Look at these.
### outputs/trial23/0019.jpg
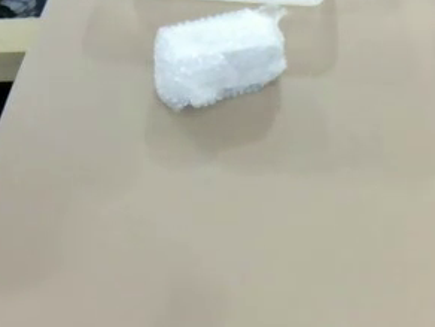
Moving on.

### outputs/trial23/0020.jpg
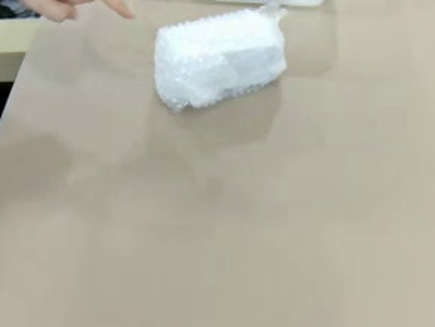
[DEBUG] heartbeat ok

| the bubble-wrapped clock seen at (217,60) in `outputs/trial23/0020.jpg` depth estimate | 578 millimeters |
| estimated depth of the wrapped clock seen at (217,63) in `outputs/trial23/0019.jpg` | 578 millimeters |
